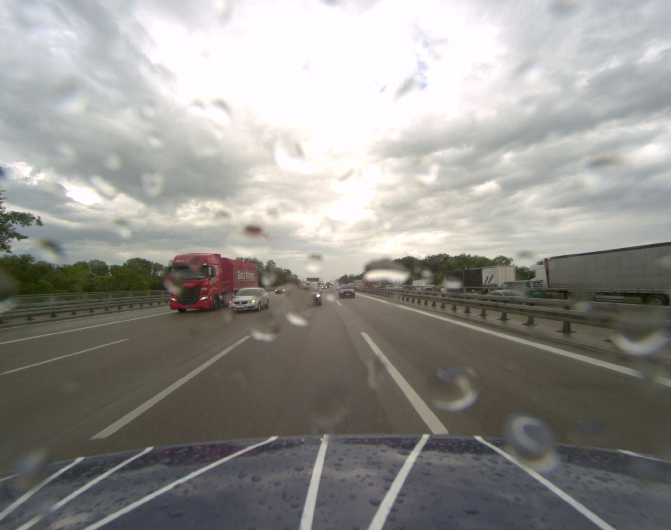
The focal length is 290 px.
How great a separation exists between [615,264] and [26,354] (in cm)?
3004

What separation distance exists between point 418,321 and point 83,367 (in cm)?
1084

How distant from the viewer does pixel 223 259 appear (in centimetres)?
2294

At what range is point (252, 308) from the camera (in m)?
16.9

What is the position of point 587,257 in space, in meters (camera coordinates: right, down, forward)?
(18.45, -0.45, 22.47)

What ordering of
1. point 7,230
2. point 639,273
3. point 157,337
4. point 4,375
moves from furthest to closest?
1. point 7,230
2. point 639,273
3. point 157,337
4. point 4,375

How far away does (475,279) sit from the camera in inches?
1350

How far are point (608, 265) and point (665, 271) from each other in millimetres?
3489

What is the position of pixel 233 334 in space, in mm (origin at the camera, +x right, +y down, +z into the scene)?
(-3549, 2418, 9921)

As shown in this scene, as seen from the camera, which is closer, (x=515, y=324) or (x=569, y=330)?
(x=569, y=330)

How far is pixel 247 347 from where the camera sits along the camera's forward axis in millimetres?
7789

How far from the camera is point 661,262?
17.6m

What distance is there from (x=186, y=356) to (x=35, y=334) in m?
9.21

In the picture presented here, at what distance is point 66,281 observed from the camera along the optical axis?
46188 mm

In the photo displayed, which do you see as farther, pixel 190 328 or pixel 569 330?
pixel 190 328

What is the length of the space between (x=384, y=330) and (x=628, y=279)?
1935cm

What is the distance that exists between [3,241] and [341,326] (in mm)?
29546

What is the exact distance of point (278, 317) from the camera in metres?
14.8

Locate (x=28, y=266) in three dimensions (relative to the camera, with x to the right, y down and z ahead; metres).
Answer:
(-44.83, 0.25, 41.55)

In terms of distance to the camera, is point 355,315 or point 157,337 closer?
point 157,337

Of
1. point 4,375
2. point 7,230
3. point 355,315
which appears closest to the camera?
point 4,375

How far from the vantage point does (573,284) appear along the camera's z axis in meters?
23.6

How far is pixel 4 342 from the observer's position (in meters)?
9.62
